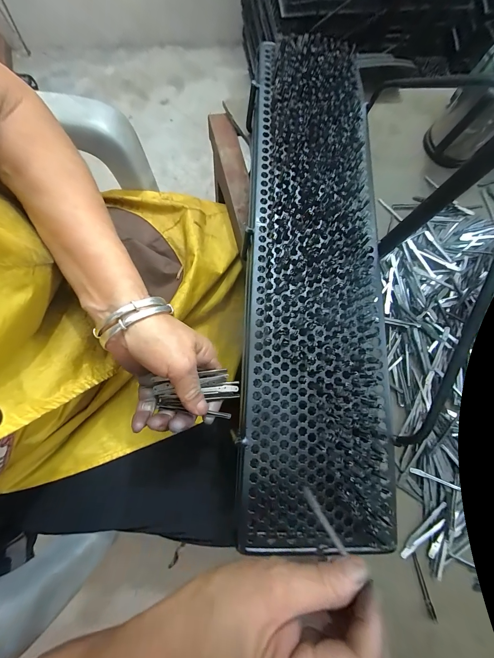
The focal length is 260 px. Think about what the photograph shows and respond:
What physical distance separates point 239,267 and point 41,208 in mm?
256

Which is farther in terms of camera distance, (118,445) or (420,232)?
(420,232)

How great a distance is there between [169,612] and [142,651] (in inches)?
0.96

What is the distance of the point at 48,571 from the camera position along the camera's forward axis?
24.0 cm

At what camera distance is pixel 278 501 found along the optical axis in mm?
227

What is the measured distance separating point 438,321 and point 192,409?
0.312 meters

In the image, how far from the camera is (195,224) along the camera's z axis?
354 mm

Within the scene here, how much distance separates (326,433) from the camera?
240 millimetres

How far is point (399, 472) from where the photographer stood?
299mm

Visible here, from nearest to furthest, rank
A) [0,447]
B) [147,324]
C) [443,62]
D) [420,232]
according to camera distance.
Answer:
1. [147,324]
2. [0,447]
3. [420,232]
4. [443,62]

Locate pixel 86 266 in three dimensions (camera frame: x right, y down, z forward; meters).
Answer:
(-0.124, -0.048, 0.198)

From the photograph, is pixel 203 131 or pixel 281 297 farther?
pixel 203 131

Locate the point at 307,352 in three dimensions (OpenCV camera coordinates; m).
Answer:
(0.060, 0.023, 0.256)

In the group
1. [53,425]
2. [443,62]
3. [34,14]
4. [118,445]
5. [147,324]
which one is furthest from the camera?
[34,14]

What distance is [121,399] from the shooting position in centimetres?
31.7

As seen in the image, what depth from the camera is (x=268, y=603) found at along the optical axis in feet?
0.439

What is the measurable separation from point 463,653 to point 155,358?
1.371 ft

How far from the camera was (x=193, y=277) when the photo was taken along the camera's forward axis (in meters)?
0.338

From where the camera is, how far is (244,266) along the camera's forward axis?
16.35 inches

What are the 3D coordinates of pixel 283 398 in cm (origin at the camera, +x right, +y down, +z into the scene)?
(3.4, 6.7, 24.5)

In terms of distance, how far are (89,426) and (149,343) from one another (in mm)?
189

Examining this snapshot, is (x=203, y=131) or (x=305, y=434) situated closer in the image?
(x=305, y=434)

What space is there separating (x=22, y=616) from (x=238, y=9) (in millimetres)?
1530
